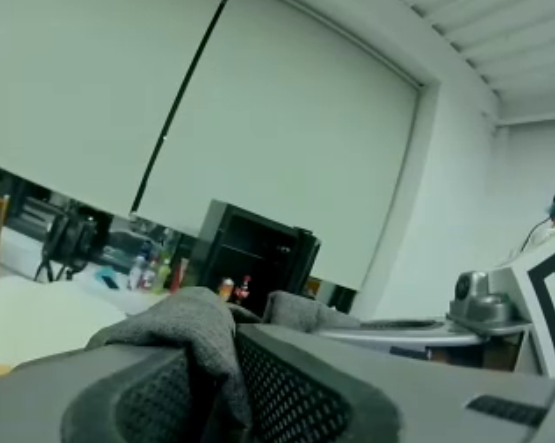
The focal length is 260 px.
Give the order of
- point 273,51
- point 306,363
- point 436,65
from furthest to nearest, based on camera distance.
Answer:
point 436,65, point 273,51, point 306,363

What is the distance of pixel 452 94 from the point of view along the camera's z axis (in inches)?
75.68

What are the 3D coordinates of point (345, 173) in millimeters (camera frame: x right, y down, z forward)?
(471, -327, 1824)

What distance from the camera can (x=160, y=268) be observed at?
140.1 cm

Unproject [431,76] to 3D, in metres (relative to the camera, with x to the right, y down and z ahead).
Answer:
(1.278, -1.115, 1.867)

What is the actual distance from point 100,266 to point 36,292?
1.947 feet

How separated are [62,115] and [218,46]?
3.349 feet

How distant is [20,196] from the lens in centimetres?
117.5

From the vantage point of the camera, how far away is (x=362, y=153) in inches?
73.28

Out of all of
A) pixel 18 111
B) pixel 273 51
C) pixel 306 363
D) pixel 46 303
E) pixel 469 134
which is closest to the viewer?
pixel 306 363

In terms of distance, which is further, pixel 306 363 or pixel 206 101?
pixel 206 101

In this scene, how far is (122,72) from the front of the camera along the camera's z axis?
3.900ft

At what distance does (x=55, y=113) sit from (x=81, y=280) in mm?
952

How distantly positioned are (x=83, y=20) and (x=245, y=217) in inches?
60.12

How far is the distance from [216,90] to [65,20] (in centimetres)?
105.5

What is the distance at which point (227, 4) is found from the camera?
4.440 feet

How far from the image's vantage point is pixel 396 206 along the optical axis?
199.2 cm

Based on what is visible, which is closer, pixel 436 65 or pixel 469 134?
pixel 436 65

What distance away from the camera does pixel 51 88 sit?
3.407 feet

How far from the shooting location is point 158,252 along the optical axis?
1787 millimetres

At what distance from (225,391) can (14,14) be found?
2153 millimetres

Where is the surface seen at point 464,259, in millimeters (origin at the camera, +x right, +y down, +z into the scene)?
(1633, 348, 2164)

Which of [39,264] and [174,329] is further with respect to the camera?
[39,264]
